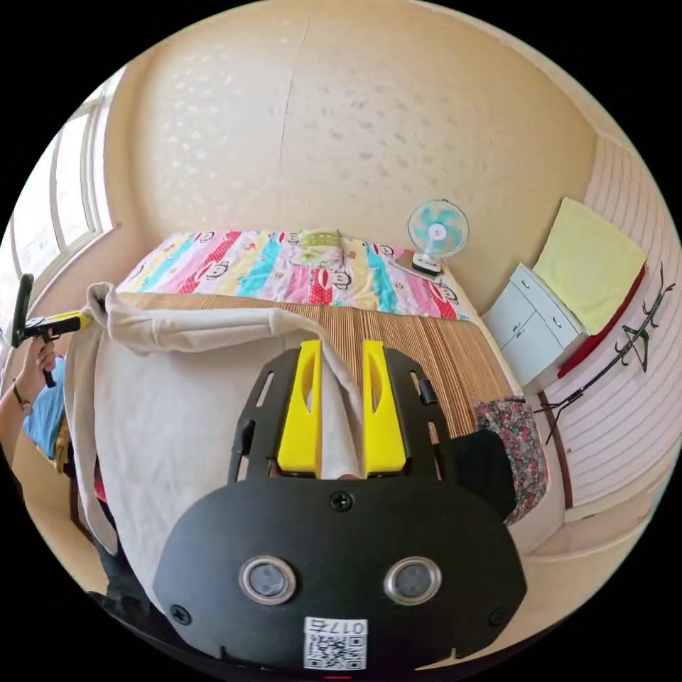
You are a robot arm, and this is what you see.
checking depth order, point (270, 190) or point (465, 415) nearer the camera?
Point (465, 415).

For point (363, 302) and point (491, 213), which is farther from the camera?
Point (491, 213).

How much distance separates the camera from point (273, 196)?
1084 mm.

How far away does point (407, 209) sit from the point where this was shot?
1157 mm.

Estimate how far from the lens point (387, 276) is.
1100 mm.

